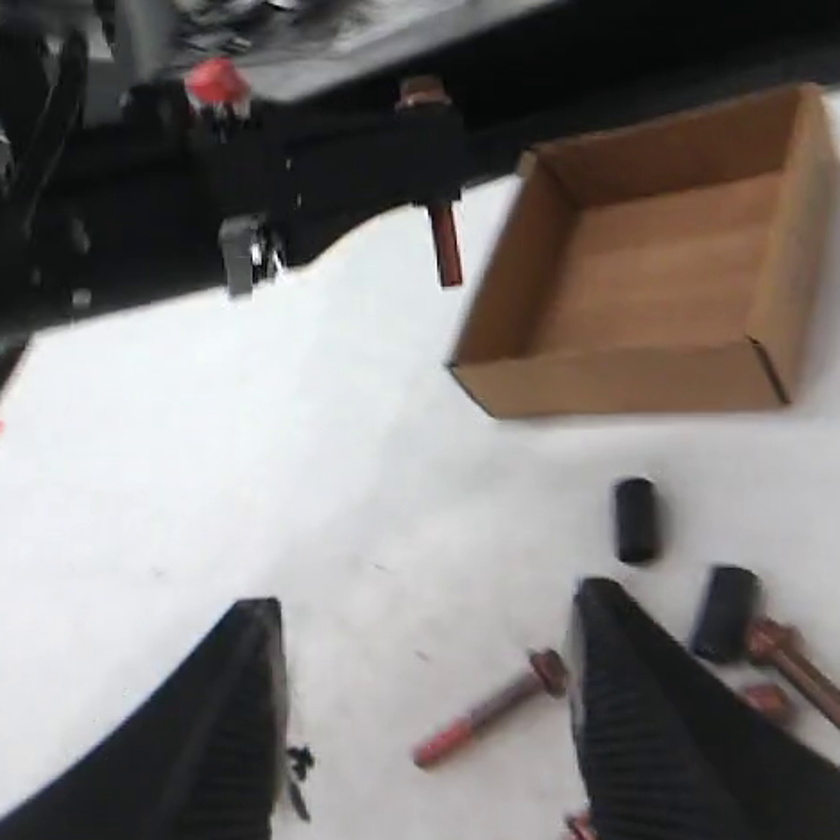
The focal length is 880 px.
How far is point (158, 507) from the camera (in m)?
0.544
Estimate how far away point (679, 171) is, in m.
0.471
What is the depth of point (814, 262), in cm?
39.0
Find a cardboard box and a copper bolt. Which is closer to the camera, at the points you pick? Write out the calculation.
Cardboard box: at (649, 282), depth ≈ 45.2 cm
Copper bolt: at (772, 643), depth ≈ 30.5 cm
Comparison: 30.5 < 45.2
Answer: copper bolt
